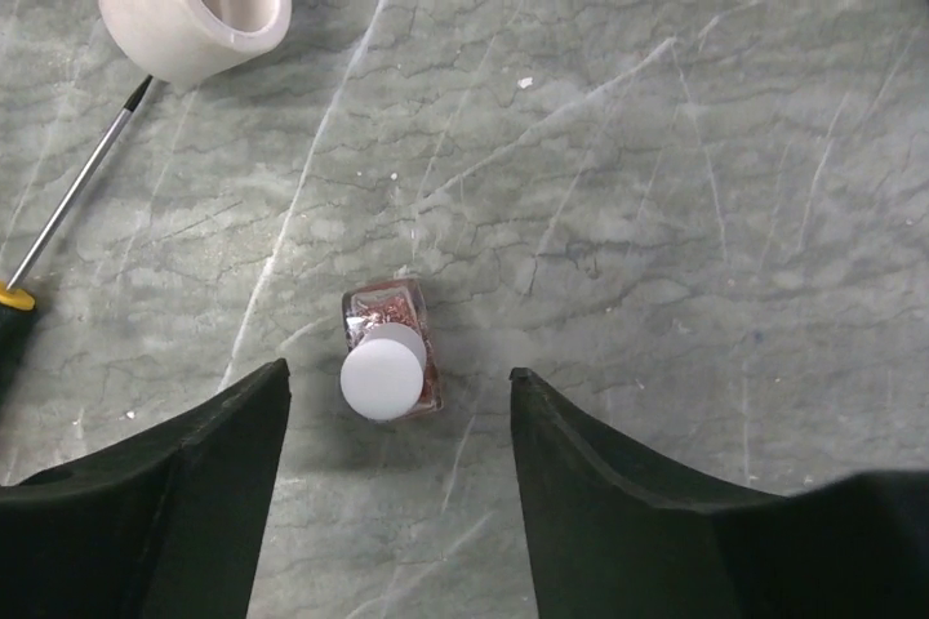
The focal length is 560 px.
### Q: how far are the fingertips from the bottle at 387,370? (in mm) A rough figure will do. Write numbers in words.
forty-six millimetres

